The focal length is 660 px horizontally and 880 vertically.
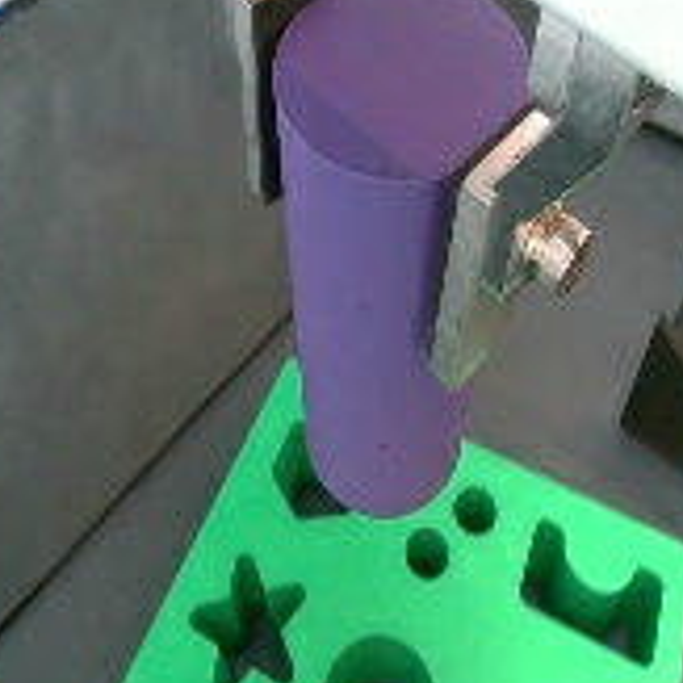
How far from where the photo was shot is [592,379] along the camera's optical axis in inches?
17.21

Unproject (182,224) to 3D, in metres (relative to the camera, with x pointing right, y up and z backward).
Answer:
(-0.103, 0.057, -0.427)

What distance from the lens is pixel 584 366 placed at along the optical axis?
0.44 m

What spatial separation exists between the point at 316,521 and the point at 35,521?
0.17 m

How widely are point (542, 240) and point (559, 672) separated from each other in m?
0.23

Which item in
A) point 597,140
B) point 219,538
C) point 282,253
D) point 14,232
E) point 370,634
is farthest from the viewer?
point 282,253

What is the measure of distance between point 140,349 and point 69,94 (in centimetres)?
12.2

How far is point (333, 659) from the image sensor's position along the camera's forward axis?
29.9 cm

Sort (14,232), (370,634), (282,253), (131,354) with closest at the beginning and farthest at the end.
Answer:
(370,634) → (14,232) → (131,354) → (282,253)

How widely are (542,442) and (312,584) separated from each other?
17.6cm

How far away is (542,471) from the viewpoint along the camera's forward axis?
0.40m

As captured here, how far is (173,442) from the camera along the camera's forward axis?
0.42 metres

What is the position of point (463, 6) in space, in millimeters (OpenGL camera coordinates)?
(26, 53, -142)

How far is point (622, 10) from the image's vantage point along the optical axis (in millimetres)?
72

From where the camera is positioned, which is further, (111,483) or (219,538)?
(111,483)

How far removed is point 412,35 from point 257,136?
3.7 centimetres

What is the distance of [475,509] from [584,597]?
0.06m

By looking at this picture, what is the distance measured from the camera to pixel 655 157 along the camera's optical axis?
1.803 ft

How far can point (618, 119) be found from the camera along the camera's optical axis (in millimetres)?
96

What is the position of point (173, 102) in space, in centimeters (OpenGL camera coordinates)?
(-10.9, 11.6, -42.8)

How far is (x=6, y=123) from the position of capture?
1.227 feet

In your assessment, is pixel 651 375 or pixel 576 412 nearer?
pixel 651 375

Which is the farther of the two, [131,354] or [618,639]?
[131,354]
